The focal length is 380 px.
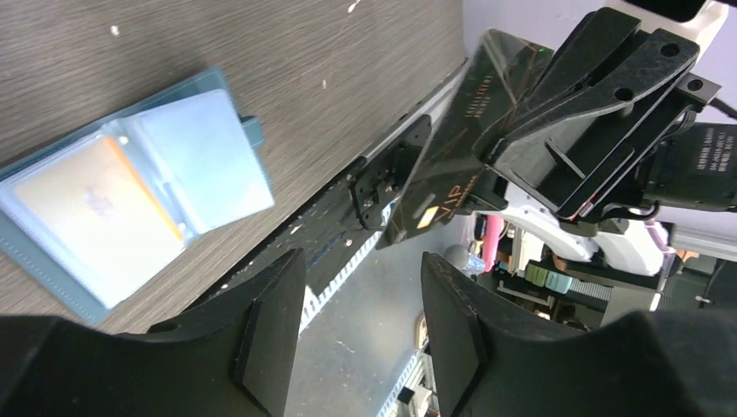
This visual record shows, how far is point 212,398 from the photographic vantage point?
0.202 ft

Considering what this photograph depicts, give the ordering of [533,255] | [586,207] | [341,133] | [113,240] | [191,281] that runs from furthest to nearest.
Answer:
[533,255]
[341,133]
[191,281]
[113,240]
[586,207]

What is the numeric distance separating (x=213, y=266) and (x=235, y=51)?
6.67 inches

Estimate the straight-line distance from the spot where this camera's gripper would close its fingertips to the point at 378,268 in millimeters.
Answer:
400

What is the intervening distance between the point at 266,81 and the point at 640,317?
318 millimetres

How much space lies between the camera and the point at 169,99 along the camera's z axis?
239 millimetres

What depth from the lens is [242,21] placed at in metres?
0.279

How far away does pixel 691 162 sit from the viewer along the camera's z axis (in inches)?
9.29

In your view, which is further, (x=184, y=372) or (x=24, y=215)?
(x=24, y=215)

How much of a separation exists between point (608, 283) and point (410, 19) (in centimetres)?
44.1

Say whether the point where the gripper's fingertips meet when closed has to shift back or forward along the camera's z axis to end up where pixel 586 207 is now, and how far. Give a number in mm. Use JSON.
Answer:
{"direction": "forward", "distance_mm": 57}

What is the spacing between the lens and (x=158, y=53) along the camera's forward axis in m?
0.236

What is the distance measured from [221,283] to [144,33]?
7.64 inches

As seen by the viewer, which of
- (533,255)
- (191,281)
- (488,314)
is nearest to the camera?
(488,314)

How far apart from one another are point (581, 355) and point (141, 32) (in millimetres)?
273

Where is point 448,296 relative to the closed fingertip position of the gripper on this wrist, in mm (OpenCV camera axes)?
(24, 4, -52)

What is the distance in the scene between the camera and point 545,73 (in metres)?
0.188

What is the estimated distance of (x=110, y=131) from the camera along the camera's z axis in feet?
0.698

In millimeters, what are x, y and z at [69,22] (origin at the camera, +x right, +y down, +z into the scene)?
(-158, -99, 196)

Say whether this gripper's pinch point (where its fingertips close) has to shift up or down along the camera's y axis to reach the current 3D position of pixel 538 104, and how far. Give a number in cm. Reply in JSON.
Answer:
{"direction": "up", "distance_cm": 6.6}

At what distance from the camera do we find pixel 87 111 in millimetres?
211

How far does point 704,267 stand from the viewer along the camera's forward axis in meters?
0.765

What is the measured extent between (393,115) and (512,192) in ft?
0.583

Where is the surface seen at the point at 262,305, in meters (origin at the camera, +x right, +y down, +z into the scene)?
(-0.025, 0.023, 0.089)

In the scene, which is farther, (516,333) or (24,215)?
(24,215)

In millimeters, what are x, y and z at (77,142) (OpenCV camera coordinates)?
(-160, -37, 204)

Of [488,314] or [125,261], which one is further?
[125,261]
